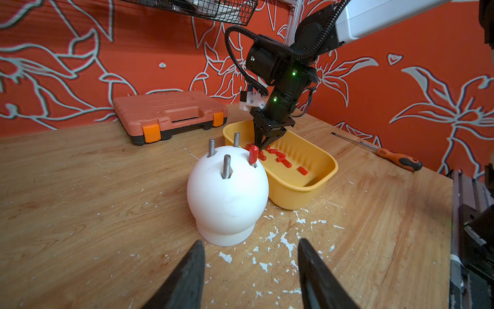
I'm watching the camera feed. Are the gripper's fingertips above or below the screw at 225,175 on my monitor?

below

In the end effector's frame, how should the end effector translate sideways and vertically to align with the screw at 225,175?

left 2.9 centimeters, down 2.9 centimeters

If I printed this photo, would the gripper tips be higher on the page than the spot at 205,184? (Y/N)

N

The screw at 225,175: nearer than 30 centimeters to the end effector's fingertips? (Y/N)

Y

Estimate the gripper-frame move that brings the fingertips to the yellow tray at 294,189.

right 7.0 centimeters, down 8.8 centimeters, forward 15.5 centimeters

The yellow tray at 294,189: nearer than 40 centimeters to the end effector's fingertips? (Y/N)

Y

